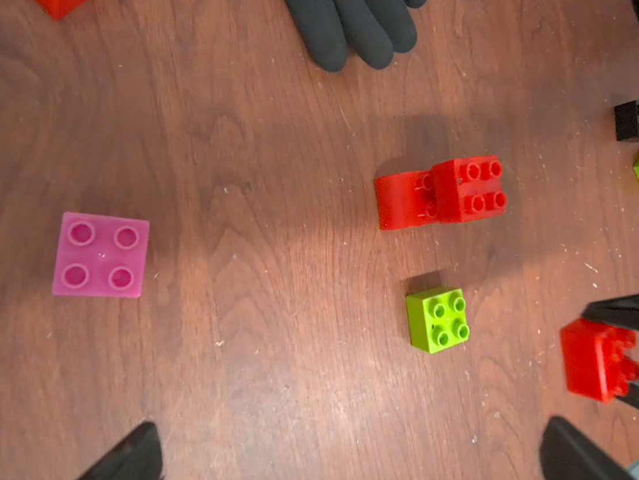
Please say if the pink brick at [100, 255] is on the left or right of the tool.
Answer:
Easy: left.
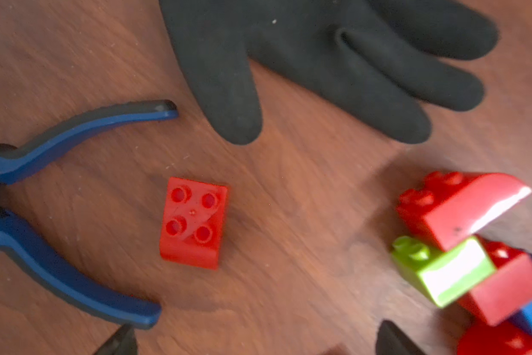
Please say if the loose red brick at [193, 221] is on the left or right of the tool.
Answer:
Easy: left.
